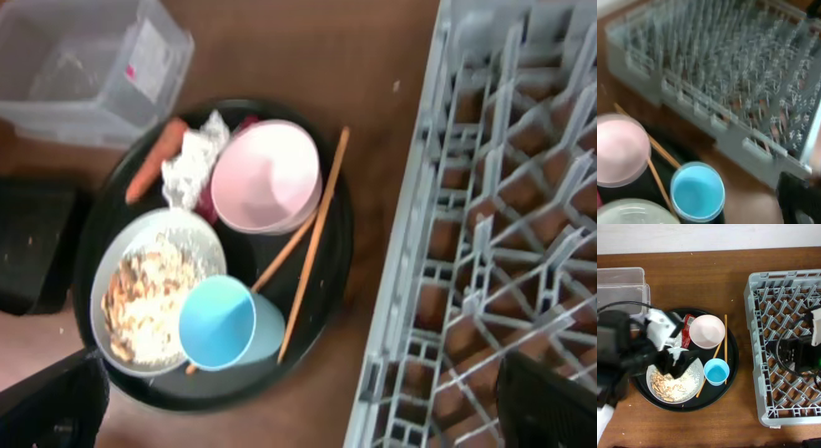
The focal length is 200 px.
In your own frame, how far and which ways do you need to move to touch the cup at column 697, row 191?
right 28 millimetres, down 186 millimetres, forward 166 millimetres
